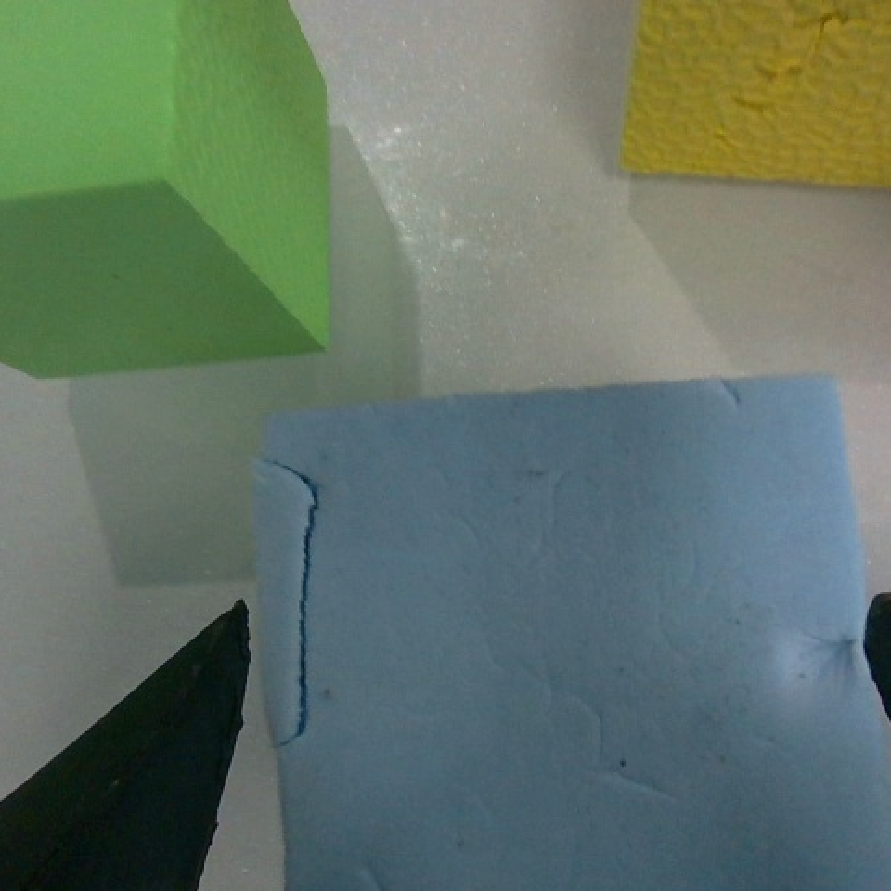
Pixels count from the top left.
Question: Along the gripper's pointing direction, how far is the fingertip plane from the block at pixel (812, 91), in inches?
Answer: Around 2.3 in

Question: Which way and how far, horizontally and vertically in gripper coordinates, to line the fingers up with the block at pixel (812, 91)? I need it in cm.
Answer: Right by 4.9 cm / up by 6.1 cm

